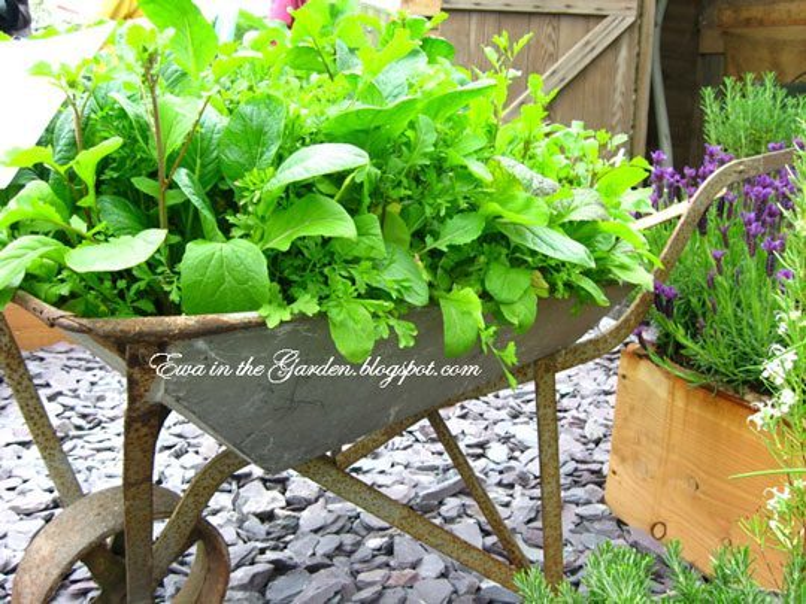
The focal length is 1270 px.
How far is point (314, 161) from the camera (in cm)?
128.8
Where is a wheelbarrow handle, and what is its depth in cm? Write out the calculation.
Position in the image: (669, 251)
Edges: (561, 370), (785, 149)
Span in pixels = √((785 − 561)² + (370 − 149)²) = 315 px
Actual span ≈ 42.1 cm
Depth = focal length × actual span / span in pixels = 1270 × 42.1 / 315 = 169.7 cm
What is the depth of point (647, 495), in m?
2.009
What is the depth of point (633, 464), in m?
2.034
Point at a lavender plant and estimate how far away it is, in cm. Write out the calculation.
Position in the image: (723, 275)
Edges: (717, 382), (729, 155)
Span in pixels = √((729 − 717)² + (382 − 155)²) = 227 px
Actual span ≈ 34.6 cm
Depth = focal length × actual span / span in pixels = 1270 × 34.6 / 227 = 193.6 cm
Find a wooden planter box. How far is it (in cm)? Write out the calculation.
Position in the image: (685, 466)
Edges: (623, 355), (769, 588)
Span in pixels = √((769 − 623)² + (588 − 355)²) = 275 px
Actual span ≈ 41.8 cm
Depth = focal length × actual span / span in pixels = 1270 × 41.8 / 275 = 193.0 cm
